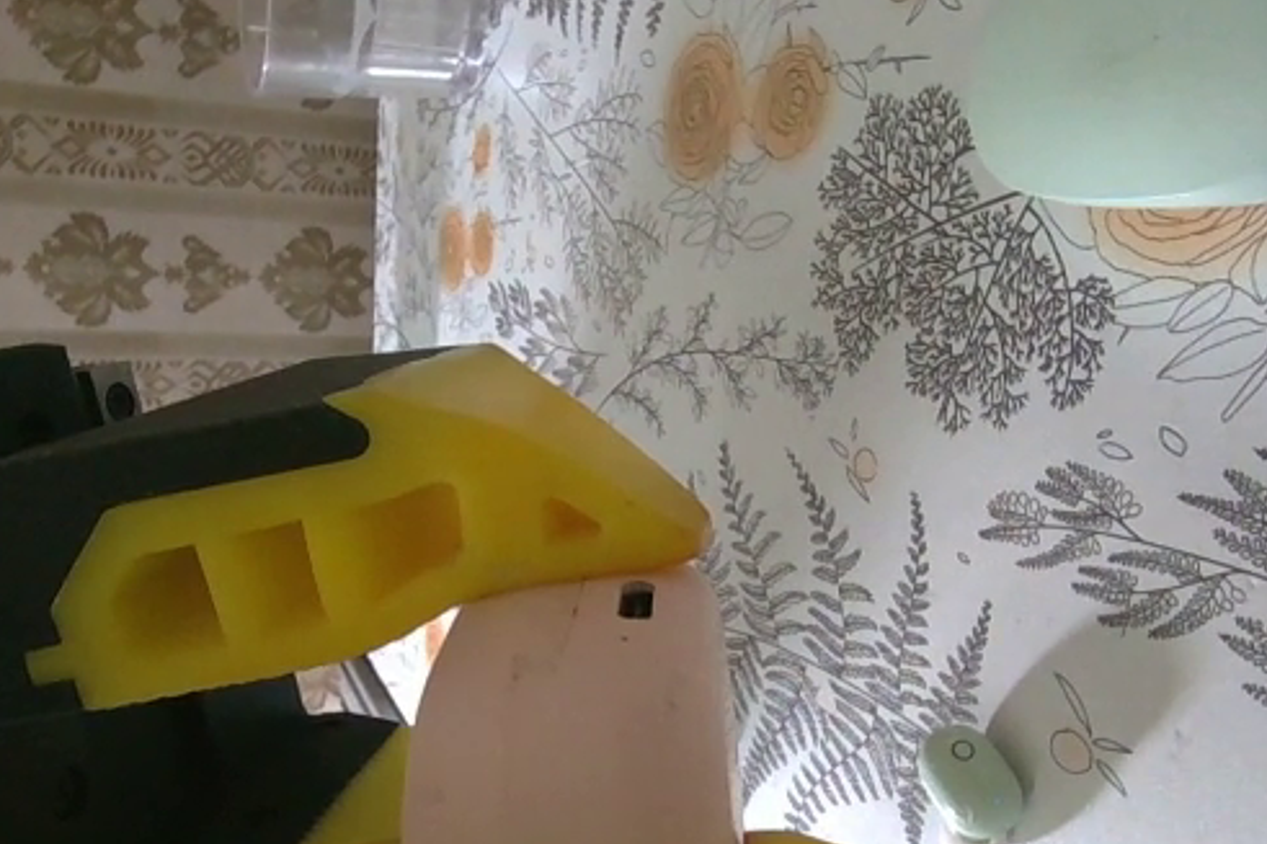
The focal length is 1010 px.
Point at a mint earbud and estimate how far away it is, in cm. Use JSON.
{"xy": [979, 783], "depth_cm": 18.5}
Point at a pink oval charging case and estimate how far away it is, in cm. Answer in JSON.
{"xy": [571, 762], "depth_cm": 8.0}
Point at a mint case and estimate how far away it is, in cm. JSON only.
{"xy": [1175, 37], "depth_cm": 12.8}
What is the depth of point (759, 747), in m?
0.266
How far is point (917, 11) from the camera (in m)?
0.203
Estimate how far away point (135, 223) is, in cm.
61.6
